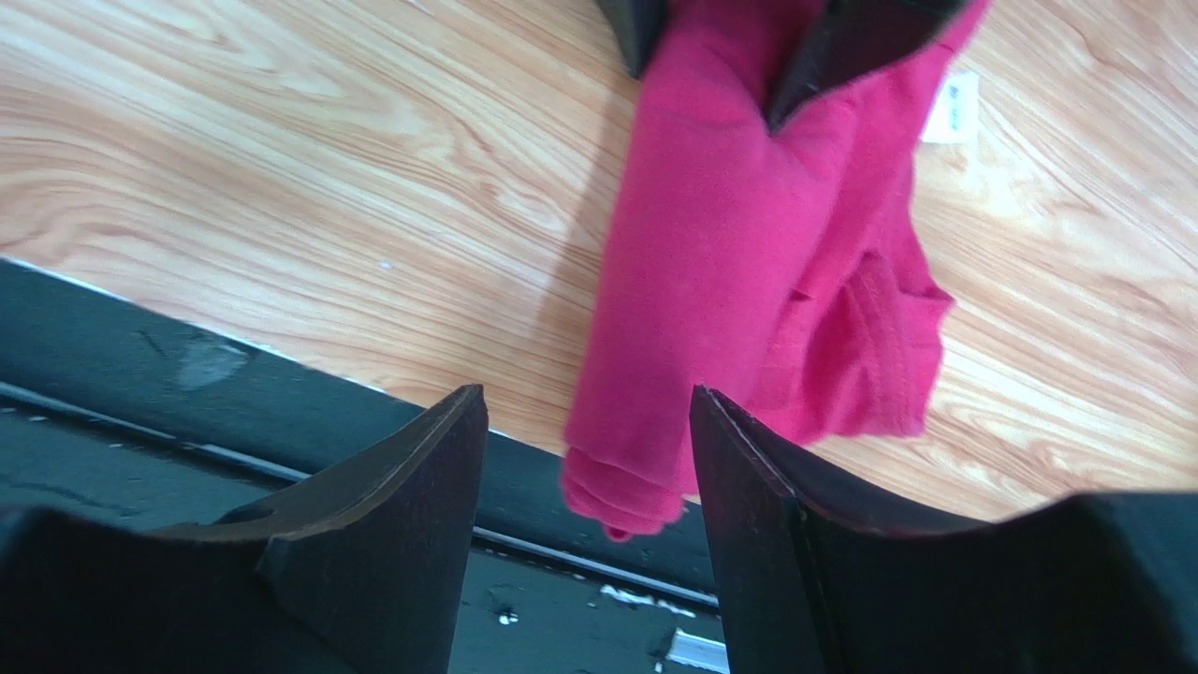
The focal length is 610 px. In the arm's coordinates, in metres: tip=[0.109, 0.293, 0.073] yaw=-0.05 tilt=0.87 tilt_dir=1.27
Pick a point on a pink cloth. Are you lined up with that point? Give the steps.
Pink cloth: pixel (771, 298)
Where the gripper would land if lowered vertically: (540, 377)
Offset right in the picture ≈ 0.063 m
Offset up in the picture ≈ 0.026 m
Picture right, in the arm's axes = (cos(yaw), sin(yaw)) = (cos(-0.05), sin(-0.05)) = (0.999, -0.050)
Picture up, in the arm's axes = (-sin(yaw), cos(yaw)) = (0.050, 0.999)
Move = offset right × picture right + offset up × picture up = 0.063 × (0.999, -0.050) + 0.026 × (0.050, 0.999) = (0.064, 0.023) m
Goal = tip + move = (0.109, 0.293) + (0.064, 0.023) = (0.173, 0.316) m
Length of the move = √(0.064² + 0.023²) = 0.068 m
Lined up (within 0.02 m)? 0.068 ≥ 0.02, so no
